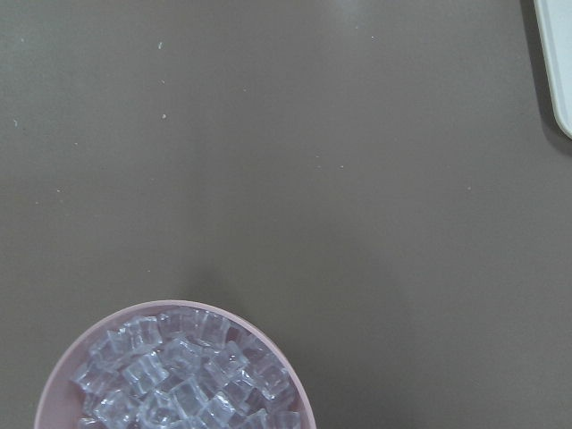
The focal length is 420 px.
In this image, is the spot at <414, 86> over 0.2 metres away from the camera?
yes
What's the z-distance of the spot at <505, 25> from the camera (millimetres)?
Its depth is about 378 millimetres.
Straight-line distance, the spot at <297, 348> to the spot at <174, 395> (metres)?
I get 0.110 metres.
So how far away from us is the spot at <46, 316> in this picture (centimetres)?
Depth: 39.4 centimetres.
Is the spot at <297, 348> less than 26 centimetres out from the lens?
no
